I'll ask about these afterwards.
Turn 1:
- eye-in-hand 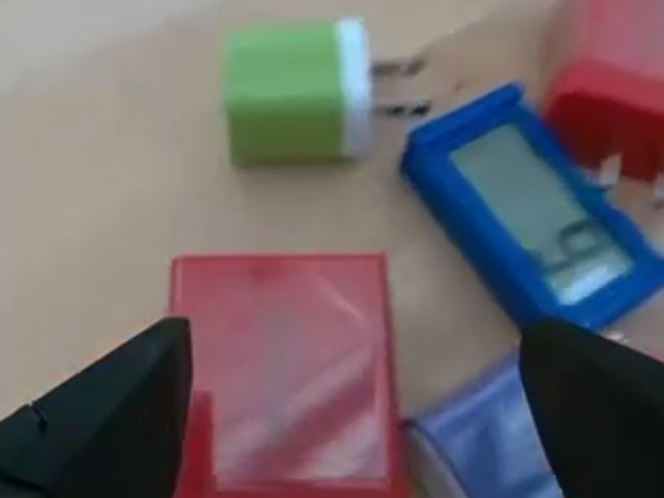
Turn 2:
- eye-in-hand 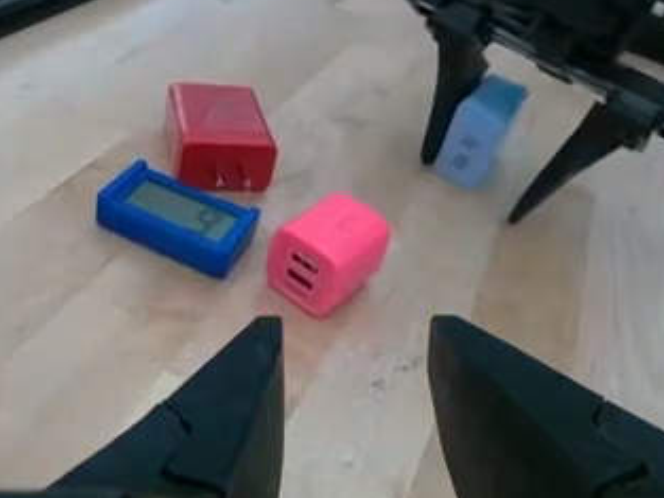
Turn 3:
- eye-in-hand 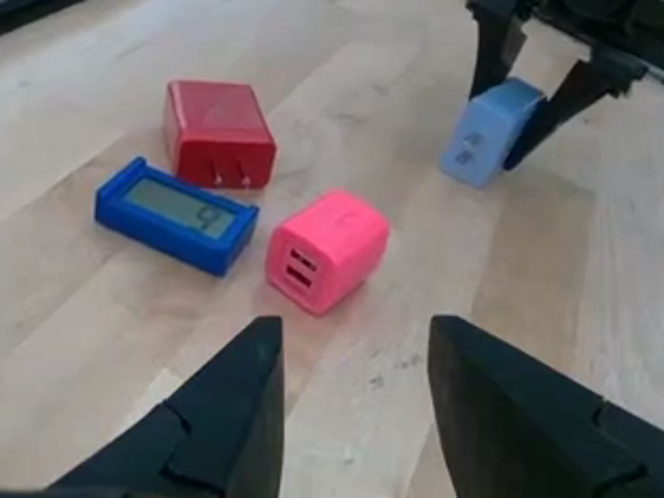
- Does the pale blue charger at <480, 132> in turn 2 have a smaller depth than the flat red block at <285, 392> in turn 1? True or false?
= False.
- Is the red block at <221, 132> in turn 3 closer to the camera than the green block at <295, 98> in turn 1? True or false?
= False.
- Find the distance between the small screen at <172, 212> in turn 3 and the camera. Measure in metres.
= 0.295
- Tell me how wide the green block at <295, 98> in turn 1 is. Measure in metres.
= 0.035
